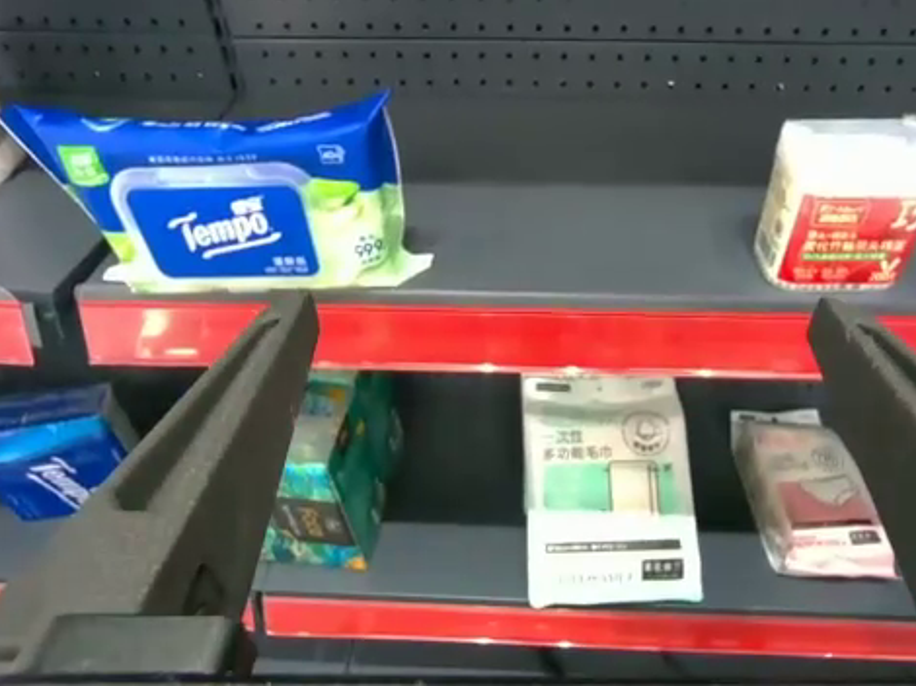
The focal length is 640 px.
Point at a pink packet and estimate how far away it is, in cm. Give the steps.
Pixel: (813, 492)
Endpoints: (782, 414), (836, 575)
Size in pixels = √((836 − 782)² + (575 − 414)²) = 170 px
True size ≈ 19.9 cm
Distance = focal length × true size ÷ size in pixels = 640 × 19.9 ÷ 170 = 74.9 cm
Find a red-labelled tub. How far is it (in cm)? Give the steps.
Pixel: (856, 199)
Endpoints: (860, 119), (860, 289)
Size in pixels = 289 − 119 = 170 px
True size ≈ 9.7 cm
Distance = focal length × true size ÷ size in pixels = 640 × 9.7 ÷ 170 = 36.5 cm
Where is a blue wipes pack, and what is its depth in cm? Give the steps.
Pixel: (227, 199)
Endpoints: (214, 121), (219, 286)
Size in pixels = √((219 − 214)² + (286 − 121)²) = 165 px
True size ≈ 9.1 cm
Distance = focal length × true size ÷ size in pixels = 640 × 9.1 ÷ 165 = 35.3 cm
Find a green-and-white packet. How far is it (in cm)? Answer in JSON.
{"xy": [609, 484], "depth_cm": 65.7}
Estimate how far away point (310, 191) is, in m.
0.34
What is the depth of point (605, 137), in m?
0.53
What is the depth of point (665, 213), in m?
0.45
